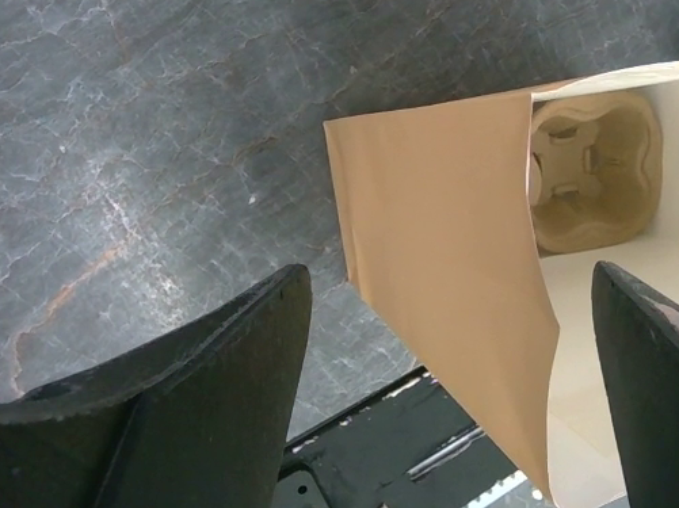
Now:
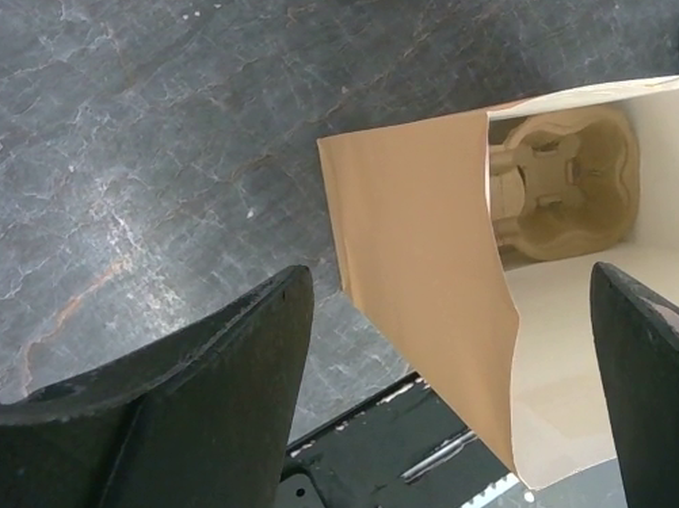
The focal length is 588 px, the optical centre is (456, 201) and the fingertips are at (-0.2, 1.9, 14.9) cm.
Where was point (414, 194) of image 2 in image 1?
[434, 183]
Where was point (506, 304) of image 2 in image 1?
[542, 303]
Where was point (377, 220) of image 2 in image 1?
[390, 209]
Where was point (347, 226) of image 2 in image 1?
[355, 215]
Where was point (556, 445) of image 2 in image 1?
[589, 463]
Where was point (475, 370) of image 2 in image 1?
[501, 378]
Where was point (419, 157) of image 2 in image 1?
[442, 143]
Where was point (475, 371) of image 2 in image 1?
[501, 380]
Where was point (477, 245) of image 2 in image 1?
[511, 237]
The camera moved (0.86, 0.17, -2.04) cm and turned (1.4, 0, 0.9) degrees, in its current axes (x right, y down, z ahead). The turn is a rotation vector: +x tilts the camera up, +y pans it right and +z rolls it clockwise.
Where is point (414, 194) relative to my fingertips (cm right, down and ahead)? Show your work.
In image 1: (434, 183)
Lens distortion: small
With the camera's turn undone = (434, 183) rotated by (-1.4, 0, -0.9) degrees = (434, 198)
Parallax in x = 434 - 414 = 20 px
Pixels from centre = 434 - 456 = -22 px
Depth = (focal length * move right - pixels from centre * move ahead) / parallax = (588 * 0.86 - (-22) * (-2.04)) / 20 = (505.68 - 44.88) / 20 = 460.8 / 20 = 23.0 cm
Right of the camera = (x - centre x) * depth / focal length = (414 - 456) * 23.0 / 588 = -1.6 cm
Down from the camera = (y - centre y) * depth / focal length = (194 - 201) * 23.0 / 588 = -0.3 cm
From the fingertips = (right, down, depth) - fingertips = (-1.6, -0.3, 23.0) - (-0.2, 1.9, 14.9) = (-1.4, -2.2, 8.1) cm
Would closing now pinch that exact spot? no
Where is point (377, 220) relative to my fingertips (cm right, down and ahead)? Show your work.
In image 1: (390, 209)
Lens distortion: small
With the camera's turn undone = (390, 209) rotated by (-1.4, 0, -0.9) degrees = (390, 224)
Parallax in x = 390 - 377 = 13 px
Pixels from centre = 390 - 456 = -66 px
Depth = (focal length * move right - pixels from centre * move ahead) / parallax = (588 * 0.86 - (-66) * (-2.04)) / 13 = (505.68 - 134.64) / 13 = 371.04 / 13 = 28.5 cm
Right of the camera = (x - centre x) * depth / focal length = (377 - 456) * 28.5 / 588 = -3.8 cm
Down from the camera = (y - centre y) * depth / focal length = (220 - 201) * 28.5 / 588 = 0.9 cm
From the fingertips = (right, down, depth) - fingertips = (-3.8, 0.9, 28.5) - (-0.2, 1.9, 14.9) = (-3.6, -1.0, 13.6) cm
Would closing now pinch that exact spot? no
